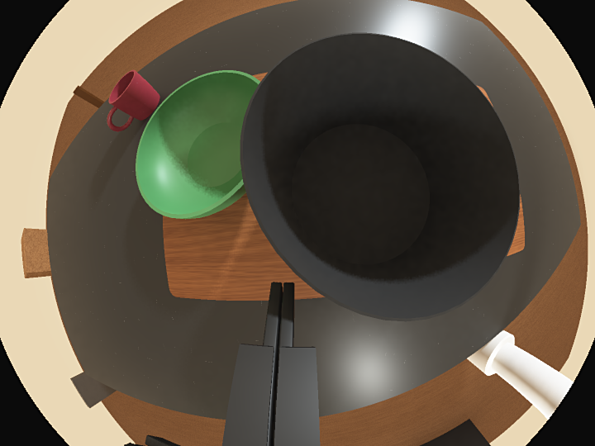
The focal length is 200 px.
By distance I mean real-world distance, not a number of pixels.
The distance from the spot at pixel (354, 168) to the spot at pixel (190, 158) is 22.7 centimetres.
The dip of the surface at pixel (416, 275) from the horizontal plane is 85 deg.
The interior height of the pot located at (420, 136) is 13.6 centimetres.
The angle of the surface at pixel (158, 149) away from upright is 28 deg.
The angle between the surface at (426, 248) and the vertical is 5 deg.
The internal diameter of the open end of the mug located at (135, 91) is 6.8 centimetres.
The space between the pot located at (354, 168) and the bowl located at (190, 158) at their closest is 1.1 centimetres.
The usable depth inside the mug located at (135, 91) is 7.7 centimetres.
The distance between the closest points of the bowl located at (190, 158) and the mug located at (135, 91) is 11.1 centimetres.
